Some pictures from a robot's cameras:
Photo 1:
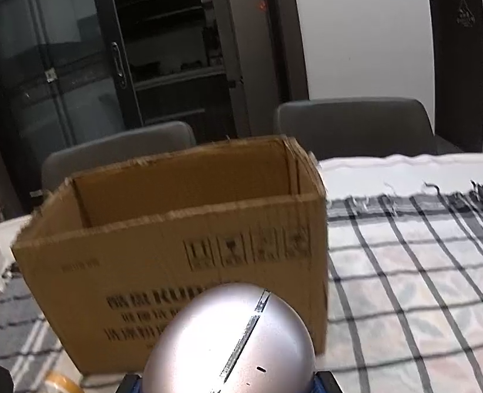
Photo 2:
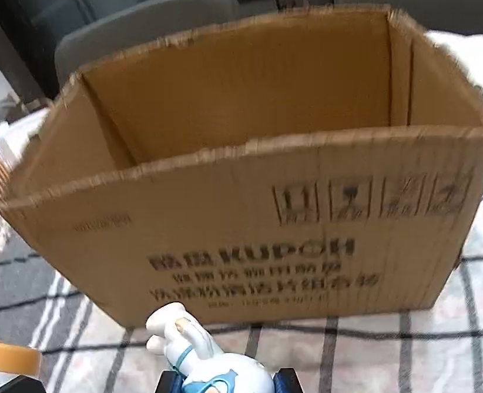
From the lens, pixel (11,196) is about 6.4 in away.
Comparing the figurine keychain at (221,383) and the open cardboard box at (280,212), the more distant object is the open cardboard box.
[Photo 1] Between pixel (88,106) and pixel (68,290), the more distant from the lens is pixel (88,106).
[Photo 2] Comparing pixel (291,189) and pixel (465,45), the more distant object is pixel (465,45).
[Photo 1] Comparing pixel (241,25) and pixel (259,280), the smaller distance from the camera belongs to pixel (259,280).
